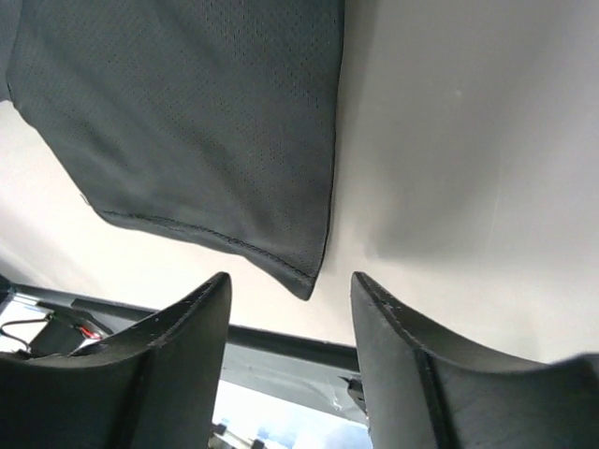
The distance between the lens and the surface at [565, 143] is 3.5 in.
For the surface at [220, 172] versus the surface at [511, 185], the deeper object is the surface at [220, 172].
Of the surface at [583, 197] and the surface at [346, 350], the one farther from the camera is the surface at [346, 350].
